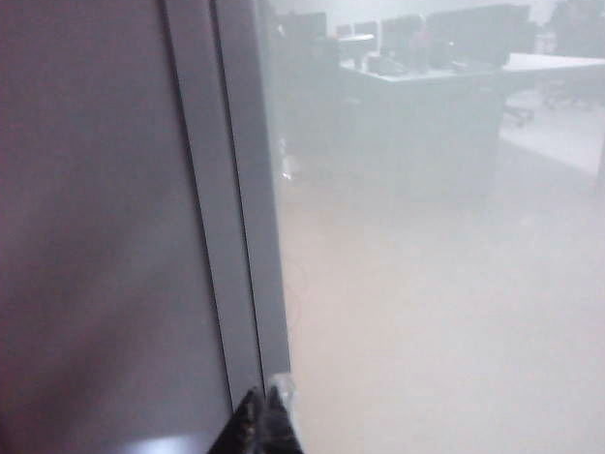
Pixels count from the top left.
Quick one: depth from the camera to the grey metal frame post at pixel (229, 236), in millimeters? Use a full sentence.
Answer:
The camera sees the grey metal frame post at pixel (229, 236) at a depth of 332 mm.
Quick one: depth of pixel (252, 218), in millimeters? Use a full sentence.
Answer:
The camera sees pixel (252, 218) at a depth of 330 mm.
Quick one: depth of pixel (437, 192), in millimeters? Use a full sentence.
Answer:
The camera sees pixel (437, 192) at a depth of 363 mm.
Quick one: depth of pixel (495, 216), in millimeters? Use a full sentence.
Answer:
The camera sees pixel (495, 216) at a depth of 375 mm.
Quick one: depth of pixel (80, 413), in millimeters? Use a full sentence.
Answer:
The camera sees pixel (80, 413) at a depth of 384 mm.
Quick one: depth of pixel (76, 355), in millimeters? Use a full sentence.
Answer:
The camera sees pixel (76, 355) at a depth of 362 mm.
